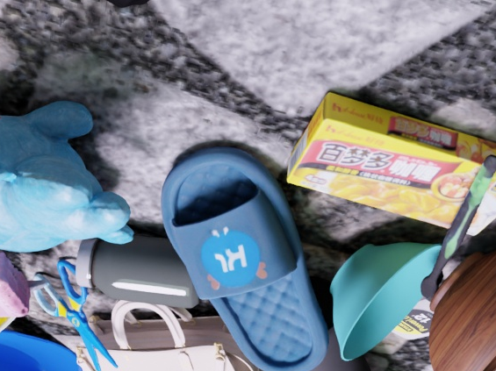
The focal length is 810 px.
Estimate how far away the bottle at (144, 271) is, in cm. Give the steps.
Edge pixels: (74, 263), (190, 279)
Real size ~ 10.3 cm
Size in the image = sqrt((190 - 74)**2 + (279 - 263)**2) = 117 px
Depth = focal length * real size / size in the image = 810 * 10.3 / 117 = 71.3 cm
